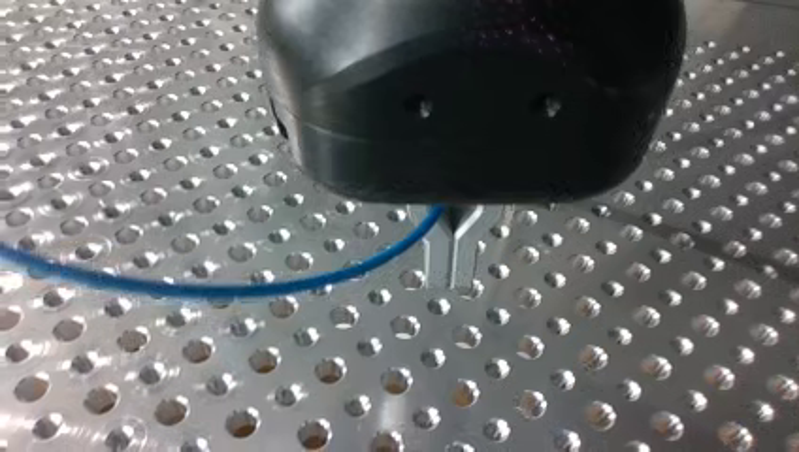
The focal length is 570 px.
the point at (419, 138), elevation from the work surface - 4.1 in.
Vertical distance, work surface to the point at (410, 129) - 4.2 in.
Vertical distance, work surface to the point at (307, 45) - 4.5 in.
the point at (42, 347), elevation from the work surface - 0.0 in.
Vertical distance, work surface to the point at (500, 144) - 4.1 in.
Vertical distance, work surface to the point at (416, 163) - 3.9 in.
